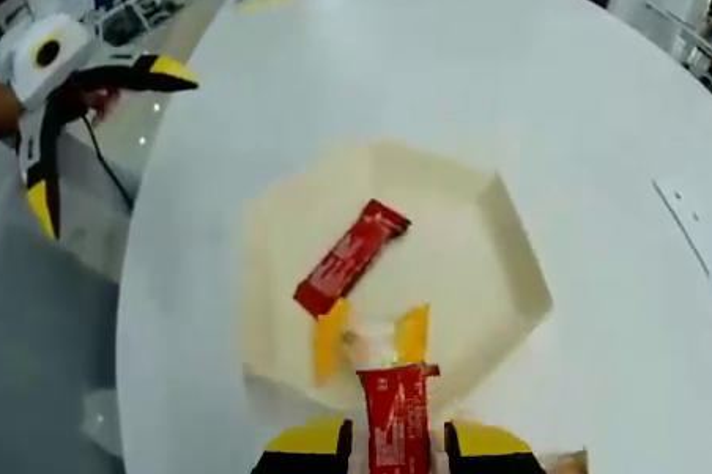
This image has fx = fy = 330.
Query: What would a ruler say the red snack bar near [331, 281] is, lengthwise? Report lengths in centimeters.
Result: 9.7 cm.
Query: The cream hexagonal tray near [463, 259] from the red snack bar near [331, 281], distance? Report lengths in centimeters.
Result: 9.6 cm.
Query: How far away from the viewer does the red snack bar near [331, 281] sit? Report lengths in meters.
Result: 0.218 m.
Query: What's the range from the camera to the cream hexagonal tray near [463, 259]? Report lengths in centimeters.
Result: 24.2 cm.
